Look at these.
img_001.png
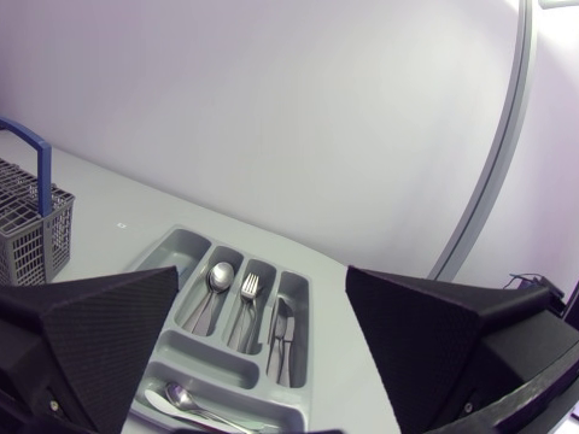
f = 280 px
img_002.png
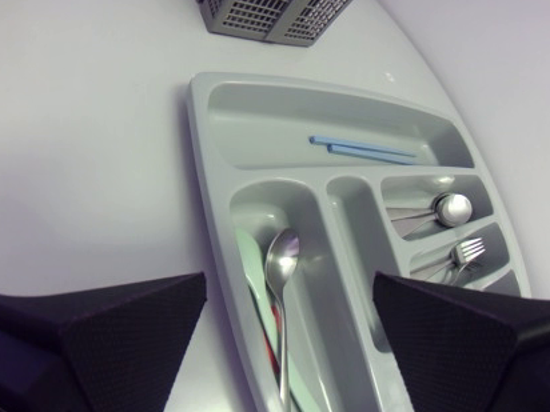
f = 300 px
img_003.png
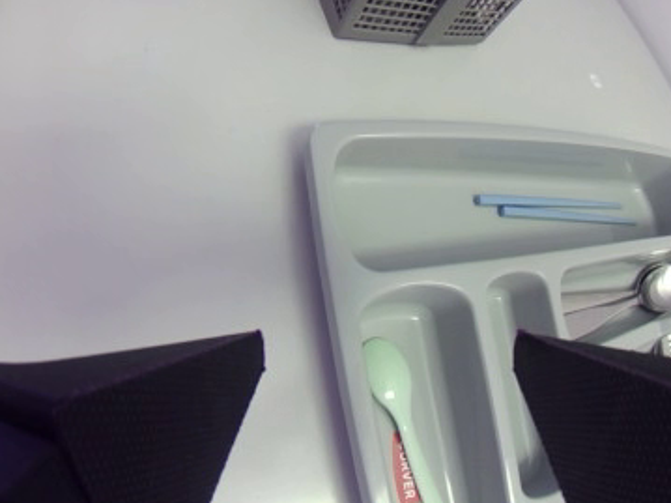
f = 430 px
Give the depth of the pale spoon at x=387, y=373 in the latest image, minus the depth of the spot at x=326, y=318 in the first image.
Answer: -0.311 meters
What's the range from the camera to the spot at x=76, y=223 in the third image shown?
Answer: 0.191 meters
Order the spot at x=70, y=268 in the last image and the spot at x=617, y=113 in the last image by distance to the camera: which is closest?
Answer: the spot at x=70, y=268 in the last image
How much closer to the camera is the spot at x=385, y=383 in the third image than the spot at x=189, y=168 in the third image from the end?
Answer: 0.538 meters
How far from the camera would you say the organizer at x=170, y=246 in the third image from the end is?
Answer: 0.476 meters
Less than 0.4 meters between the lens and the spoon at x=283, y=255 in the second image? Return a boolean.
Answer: true
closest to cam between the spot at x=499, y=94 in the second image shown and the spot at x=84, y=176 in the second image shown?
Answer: the spot at x=84, y=176 in the second image shown
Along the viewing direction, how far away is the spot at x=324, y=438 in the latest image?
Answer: 0.198 meters
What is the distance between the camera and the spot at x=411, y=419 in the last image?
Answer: 0.207 meters
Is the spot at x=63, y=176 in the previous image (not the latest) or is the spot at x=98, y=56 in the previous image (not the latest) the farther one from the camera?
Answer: the spot at x=98, y=56 in the previous image (not the latest)
